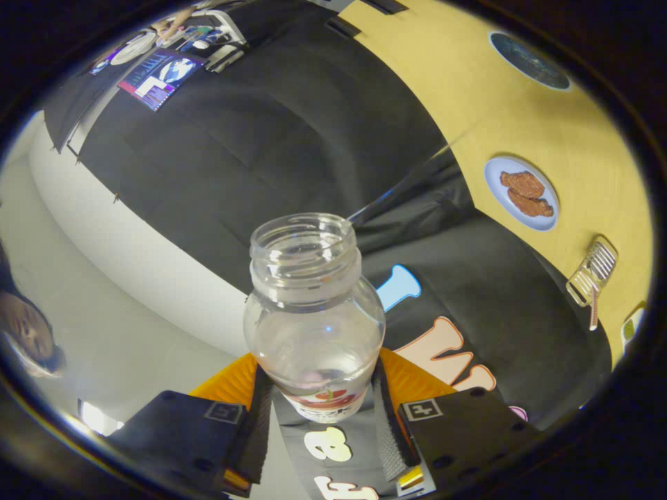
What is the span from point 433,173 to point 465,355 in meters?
0.86

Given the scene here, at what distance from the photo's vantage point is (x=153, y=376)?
1.45 m

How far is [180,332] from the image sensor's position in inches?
83.70

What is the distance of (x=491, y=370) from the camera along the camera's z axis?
0.41 meters

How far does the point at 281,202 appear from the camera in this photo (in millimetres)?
1165

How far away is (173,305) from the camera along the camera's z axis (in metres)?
1.94

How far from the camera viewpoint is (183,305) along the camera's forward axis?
74.97 inches

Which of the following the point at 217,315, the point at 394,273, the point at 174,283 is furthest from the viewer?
the point at 217,315

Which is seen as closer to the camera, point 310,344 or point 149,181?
point 310,344

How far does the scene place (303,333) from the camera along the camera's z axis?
0.277 ft

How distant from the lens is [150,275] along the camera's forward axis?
1.66 m

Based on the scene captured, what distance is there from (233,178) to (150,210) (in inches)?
24.18

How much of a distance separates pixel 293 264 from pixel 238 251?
4.781 ft

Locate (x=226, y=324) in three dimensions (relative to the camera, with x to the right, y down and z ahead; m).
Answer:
(-1.110, 0.880, 2.055)

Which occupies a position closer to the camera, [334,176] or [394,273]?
[394,273]

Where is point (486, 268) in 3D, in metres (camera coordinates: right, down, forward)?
(0.467, 0.059, 0.583)

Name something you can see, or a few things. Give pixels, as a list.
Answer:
- clear ribbed utensil (593,274)
- pale blue plate (522,192)
- dark round coaster (529,60)
- tan table (501,119)

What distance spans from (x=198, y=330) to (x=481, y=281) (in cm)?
280.1
